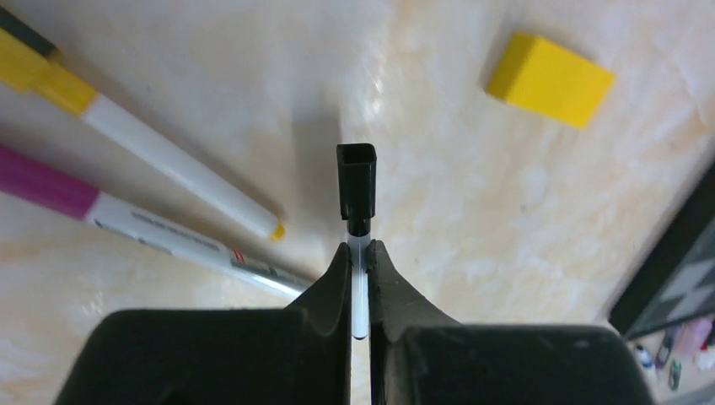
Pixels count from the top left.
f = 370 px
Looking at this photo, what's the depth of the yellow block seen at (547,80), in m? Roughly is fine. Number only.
0.14
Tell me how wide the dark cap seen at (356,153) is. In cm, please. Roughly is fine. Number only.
1
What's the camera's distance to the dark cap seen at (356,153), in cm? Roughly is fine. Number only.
12
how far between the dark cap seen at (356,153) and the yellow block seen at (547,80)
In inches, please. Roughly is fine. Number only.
3
